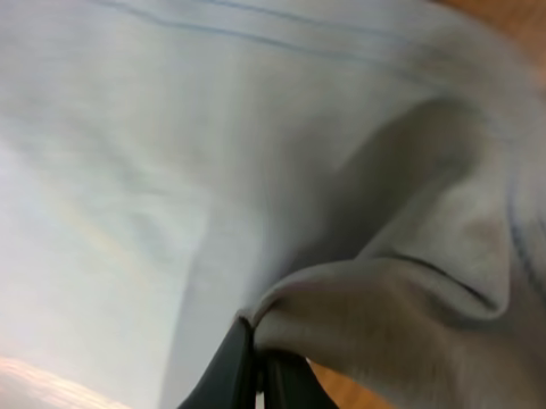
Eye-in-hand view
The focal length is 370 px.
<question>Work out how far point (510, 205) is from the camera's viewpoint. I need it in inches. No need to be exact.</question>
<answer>4 in</answer>
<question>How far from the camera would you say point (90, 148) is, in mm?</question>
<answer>131 mm</answer>
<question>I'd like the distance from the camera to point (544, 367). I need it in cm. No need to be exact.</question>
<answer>13 cm</answer>
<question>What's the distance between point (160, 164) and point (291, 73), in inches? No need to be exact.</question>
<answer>2 in</answer>
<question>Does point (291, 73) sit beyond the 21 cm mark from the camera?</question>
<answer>No</answer>
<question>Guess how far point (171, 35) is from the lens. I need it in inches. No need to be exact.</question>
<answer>4 in</answer>
